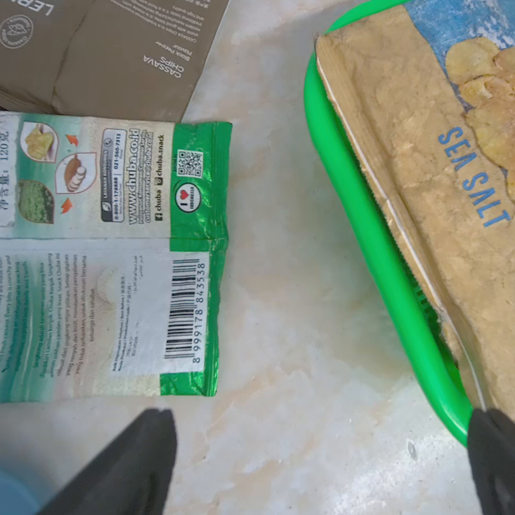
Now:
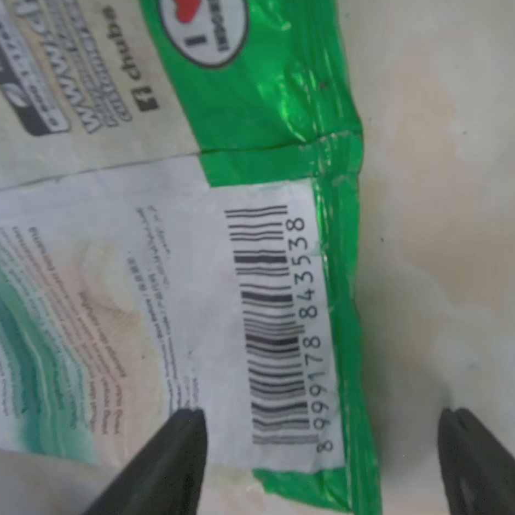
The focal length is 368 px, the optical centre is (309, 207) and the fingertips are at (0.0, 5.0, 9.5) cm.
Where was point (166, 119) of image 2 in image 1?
[162, 224]
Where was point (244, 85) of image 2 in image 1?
[194, 219]
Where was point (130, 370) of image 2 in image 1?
[97, 337]
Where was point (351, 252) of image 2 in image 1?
[218, 278]
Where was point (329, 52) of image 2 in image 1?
[221, 215]
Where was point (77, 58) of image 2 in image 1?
[140, 200]
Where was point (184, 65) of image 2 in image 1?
[177, 209]
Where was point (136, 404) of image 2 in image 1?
[94, 356]
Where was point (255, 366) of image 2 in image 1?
[172, 323]
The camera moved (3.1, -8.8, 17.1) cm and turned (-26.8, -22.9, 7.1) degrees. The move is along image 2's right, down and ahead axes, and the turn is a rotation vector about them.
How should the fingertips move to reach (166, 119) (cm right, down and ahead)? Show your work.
Same point in image 1: (162, 224)
Lens distortion: small
With the camera's turn undone = (162, 224) rotated by (26.8, 22.9, -7.1) degrees = (305, 55)
Disparity in x = 305 - 166 = 139 px
Pixels from centre = 305 - 309 = -4 px
Depth = (focal length · move right - pixels from centre · move ahead) / disparity = (368 · 3.1 - (-4) · 17.1) / 139 = (1140.8 - (-68.4)) / 139 = 1209.2 / 139 = 8.7 cm
Right of the camera ≈ -3.4 cm
Down from the camera ≈ -1.9 cm
Offset = (right, down, depth) - fingertips = (-3.4, -1.9, 8.7) - (0.0, 5.0, 9.5) = (-3.4, -6.9, -0.8) cm
Between the fingers? no
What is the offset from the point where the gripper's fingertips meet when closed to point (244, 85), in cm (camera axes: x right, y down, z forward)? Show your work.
Same point in image 1: (194, 219)
Lens distortion: small
With the camera's turn undone = (194, 219) rotated by (26.8, 22.9, -7.1) degrees = (335, 44)
Disparity in x = 335 - 244 = 91 px
Pixels from centre = 335 - 309 = 26 px
Depth = (focal length · move right - pixels from centre · move ahead) / disparity = (368 · 3.1 - 26 · 17.1) / 91 = (1140.8 - 444.6) / 91 = 696.2 / 91 = 7.7 cm
Right of the camera = (x - centre x) · depth / focal length = (244 - 309) · 7.7 / 368 = -1.4 cm
Down from the camera = (y - centre y) · depth / focal length = (85 - 207) · 7.7 / 368 = -2.6 cm
Offset = (right, down, depth) - fingertips = (-1.4, -2.6, 7.7) - (0.0, 5.0, 9.5) = (-1.4, -7.6, -1.8) cm
Between the fingers? no
